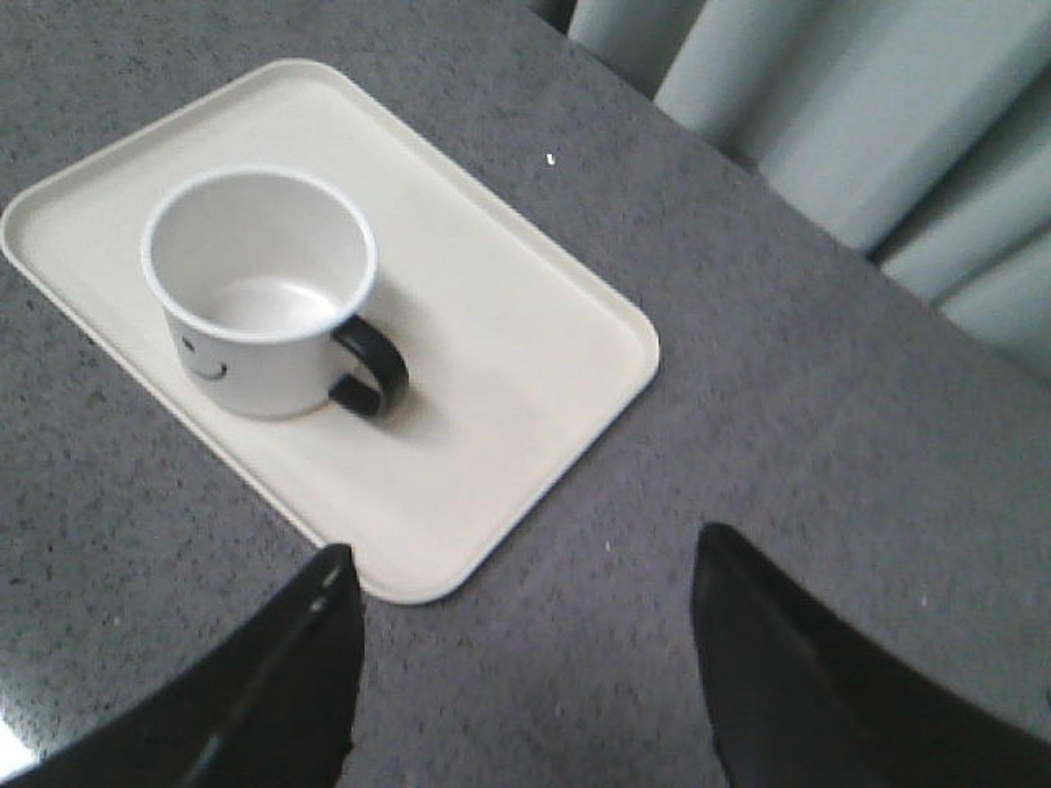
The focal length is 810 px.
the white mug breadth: 9 centimetres
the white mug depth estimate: 41 centimetres
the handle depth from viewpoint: 39 centimetres
